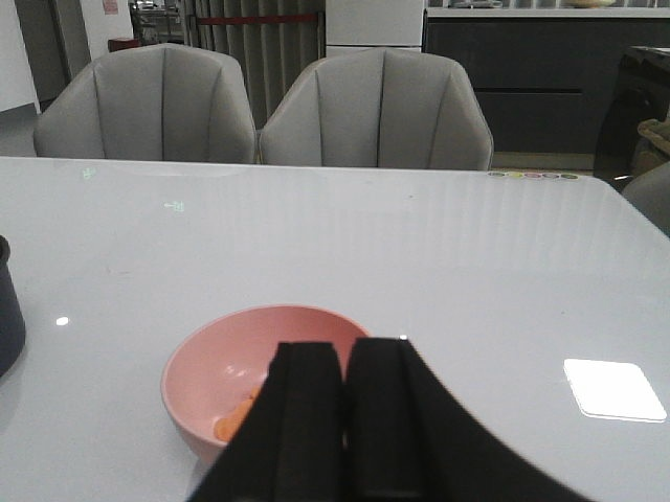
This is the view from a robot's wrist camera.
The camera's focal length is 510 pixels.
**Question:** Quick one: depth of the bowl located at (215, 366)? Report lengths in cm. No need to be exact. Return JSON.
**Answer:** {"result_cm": 37}

